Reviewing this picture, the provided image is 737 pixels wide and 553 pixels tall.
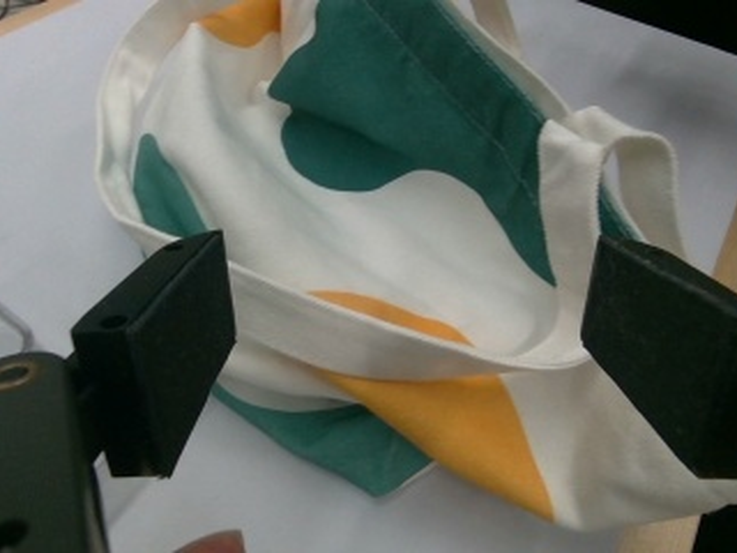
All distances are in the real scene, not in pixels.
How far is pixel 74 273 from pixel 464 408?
8.22 inches

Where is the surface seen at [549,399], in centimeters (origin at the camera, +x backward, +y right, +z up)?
(-18.4, 6.7, -4.6)

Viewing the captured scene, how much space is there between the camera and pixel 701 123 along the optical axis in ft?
1.18

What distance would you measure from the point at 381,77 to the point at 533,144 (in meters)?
0.09

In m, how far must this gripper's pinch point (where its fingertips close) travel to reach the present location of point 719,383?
0.06

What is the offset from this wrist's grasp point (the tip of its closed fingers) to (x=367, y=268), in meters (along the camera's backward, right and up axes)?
(-0.105, -0.007, -0.001)

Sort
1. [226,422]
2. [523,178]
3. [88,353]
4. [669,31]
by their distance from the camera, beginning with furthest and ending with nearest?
[669,31] → [226,422] → [523,178] → [88,353]

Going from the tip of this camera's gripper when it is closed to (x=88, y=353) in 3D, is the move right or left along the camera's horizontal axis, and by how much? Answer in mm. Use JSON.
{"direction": "left", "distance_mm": 46}

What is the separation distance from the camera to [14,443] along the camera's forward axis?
58mm

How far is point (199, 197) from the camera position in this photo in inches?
8.16

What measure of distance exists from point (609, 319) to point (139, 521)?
0.618 feet

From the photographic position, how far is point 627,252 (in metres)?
0.09

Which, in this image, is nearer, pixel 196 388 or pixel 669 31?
pixel 196 388

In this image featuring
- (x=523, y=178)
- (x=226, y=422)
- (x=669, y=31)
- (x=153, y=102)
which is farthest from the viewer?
(x=669, y=31)

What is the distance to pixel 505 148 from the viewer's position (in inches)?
7.66

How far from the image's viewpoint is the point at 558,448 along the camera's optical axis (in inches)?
7.09

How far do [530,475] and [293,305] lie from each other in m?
0.10

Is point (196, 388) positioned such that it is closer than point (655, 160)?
Yes

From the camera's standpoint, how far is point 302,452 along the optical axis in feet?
0.67

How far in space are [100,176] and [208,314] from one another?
157 millimetres

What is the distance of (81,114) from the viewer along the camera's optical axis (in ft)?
1.09

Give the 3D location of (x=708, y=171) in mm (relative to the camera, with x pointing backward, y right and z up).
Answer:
(-328, 227, 70)

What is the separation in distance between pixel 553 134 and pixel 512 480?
120 mm

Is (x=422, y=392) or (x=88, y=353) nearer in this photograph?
(x=88, y=353)

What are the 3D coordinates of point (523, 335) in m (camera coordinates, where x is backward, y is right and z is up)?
(-0.191, 0.060, -0.023)

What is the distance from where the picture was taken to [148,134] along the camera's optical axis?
0.23m

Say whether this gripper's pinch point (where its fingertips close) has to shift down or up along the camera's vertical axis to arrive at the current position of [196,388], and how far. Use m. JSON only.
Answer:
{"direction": "down", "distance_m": 0.024}
